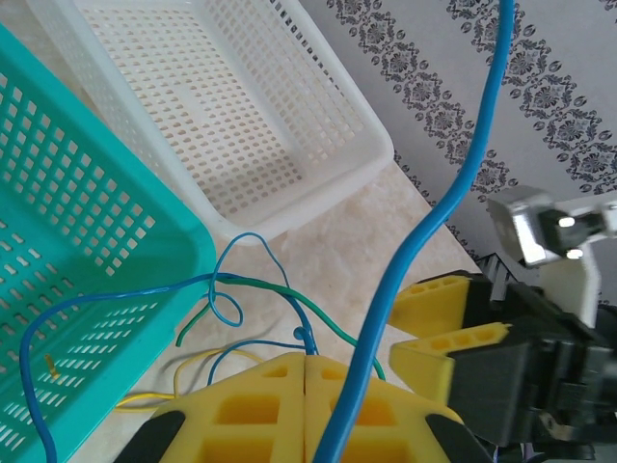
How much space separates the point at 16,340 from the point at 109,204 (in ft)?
0.352

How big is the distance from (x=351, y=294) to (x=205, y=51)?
33.8 centimetres

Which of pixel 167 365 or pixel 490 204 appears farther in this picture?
pixel 167 365

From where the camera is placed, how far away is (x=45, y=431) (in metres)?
0.155

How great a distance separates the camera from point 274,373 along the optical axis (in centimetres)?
8.1

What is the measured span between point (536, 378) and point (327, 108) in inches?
13.50

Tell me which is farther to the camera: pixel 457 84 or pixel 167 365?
pixel 457 84

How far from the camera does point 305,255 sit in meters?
0.423

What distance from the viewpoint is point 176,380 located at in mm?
291

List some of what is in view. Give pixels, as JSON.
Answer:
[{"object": "green cable", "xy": [260, 283]}, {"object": "blue cable", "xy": [424, 231]}]

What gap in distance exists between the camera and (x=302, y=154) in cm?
46.6

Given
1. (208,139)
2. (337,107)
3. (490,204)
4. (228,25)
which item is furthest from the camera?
(228,25)

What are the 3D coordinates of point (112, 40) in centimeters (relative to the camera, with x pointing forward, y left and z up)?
(38.0, 19.2, 19.7)

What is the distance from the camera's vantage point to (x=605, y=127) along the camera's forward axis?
0.514 meters

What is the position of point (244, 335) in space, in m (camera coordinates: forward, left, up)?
(0.341, 0.052, -0.090)

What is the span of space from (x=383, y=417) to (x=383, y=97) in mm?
656

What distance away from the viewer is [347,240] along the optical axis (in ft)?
1.550

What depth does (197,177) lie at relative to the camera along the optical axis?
372 mm
